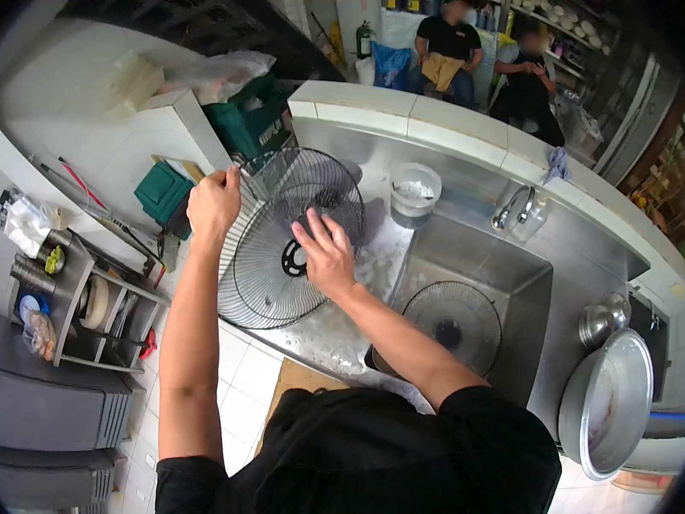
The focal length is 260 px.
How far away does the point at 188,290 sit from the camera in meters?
0.310

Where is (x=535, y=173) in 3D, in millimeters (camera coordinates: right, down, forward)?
(554, -247, 575)

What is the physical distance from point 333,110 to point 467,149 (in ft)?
1.381

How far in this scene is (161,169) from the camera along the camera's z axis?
1.344 m

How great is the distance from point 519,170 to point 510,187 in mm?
127

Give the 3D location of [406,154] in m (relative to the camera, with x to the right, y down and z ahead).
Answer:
(0.223, -0.356, 0.843)

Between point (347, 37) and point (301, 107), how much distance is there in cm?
228.7

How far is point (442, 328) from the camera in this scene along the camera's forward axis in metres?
0.925

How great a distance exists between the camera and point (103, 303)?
104.9 cm

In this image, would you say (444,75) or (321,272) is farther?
(444,75)

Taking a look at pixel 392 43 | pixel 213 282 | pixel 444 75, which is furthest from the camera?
pixel 392 43

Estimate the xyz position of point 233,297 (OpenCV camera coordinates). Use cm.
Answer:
(-32.6, 11.8, 73.2)

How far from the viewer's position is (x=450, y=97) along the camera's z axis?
1599 millimetres

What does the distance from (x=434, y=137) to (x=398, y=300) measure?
0.604 metres

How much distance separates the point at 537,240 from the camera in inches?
28.06

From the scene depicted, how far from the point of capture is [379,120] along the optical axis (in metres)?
0.705

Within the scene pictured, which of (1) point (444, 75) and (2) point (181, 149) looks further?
(1) point (444, 75)

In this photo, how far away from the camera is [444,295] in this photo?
986mm

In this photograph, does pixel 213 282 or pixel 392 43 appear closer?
pixel 213 282

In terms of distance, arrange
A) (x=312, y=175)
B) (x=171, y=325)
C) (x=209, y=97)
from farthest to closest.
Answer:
(x=209, y=97)
(x=312, y=175)
(x=171, y=325)

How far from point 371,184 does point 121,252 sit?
1.793m

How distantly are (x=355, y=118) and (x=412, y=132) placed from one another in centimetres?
17.9

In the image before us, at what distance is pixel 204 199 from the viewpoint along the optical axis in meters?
0.351
